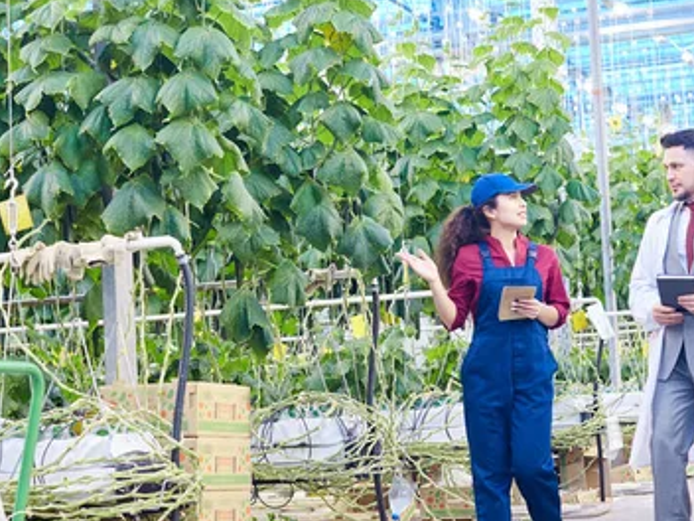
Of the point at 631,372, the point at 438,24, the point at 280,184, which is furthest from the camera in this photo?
the point at 438,24

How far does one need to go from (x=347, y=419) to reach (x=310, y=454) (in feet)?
0.69

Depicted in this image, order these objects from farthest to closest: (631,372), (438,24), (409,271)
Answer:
(438,24) → (631,372) → (409,271)

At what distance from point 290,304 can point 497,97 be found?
2.88 m

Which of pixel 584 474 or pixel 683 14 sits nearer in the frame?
pixel 584 474

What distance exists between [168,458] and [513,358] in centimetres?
135

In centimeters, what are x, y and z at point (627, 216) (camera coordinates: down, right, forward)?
(-33, 206, 1123)

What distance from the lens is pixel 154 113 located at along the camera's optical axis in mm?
4796

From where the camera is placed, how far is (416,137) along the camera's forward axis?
24.4 feet

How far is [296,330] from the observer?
6.82m

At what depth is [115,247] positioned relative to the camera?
415cm

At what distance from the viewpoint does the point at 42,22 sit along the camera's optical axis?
4.76 metres

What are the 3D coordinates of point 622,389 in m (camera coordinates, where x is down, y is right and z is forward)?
(0.77, 1.64, 9.15)

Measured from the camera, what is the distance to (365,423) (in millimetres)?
5415

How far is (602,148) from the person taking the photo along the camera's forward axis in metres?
9.78

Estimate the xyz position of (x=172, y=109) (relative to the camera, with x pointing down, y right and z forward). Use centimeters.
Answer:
(-45, -52, 461)

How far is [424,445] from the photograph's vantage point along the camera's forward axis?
19.9 ft

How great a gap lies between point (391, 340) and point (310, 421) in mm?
1495

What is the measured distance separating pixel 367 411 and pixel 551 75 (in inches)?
123

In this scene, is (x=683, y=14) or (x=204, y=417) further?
(x=683, y=14)

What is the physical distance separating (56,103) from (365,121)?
125 cm

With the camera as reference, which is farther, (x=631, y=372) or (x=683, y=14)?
(x=683, y=14)

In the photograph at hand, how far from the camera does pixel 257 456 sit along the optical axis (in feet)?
17.9
